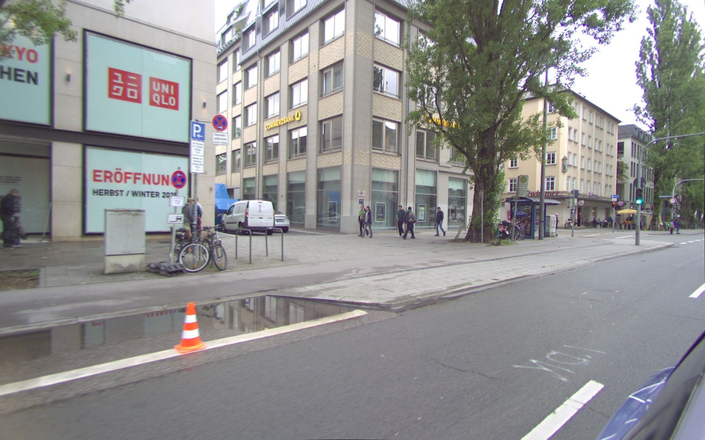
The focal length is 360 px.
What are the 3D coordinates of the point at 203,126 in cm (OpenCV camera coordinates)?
(-354, -211, 891)

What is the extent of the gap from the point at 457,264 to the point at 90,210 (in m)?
13.2

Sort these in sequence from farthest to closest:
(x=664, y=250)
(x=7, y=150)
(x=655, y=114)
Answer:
(x=655, y=114), (x=664, y=250), (x=7, y=150)

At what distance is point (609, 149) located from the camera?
5324 centimetres

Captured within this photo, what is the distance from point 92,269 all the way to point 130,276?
1.19 meters

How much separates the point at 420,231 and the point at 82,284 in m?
20.7

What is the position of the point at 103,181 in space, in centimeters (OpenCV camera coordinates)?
(-930, -127, 1387)

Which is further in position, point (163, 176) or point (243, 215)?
point (243, 215)

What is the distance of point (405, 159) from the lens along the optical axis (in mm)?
24886

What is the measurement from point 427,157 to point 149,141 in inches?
715

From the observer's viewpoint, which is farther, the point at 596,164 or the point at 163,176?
the point at 596,164

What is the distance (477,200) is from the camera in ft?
60.4

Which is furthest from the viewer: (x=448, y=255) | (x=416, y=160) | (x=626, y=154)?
(x=626, y=154)

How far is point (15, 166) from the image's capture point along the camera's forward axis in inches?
545

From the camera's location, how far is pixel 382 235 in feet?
67.4

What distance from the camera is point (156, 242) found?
1396cm

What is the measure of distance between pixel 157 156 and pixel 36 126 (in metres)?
3.84

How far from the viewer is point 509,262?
1131 centimetres

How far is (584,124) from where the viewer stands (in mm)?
46091

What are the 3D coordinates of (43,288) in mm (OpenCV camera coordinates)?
(-5406, 1246, 6467)

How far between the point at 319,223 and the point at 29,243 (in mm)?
15354

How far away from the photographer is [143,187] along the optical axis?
14742mm

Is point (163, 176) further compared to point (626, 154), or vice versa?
point (626, 154)
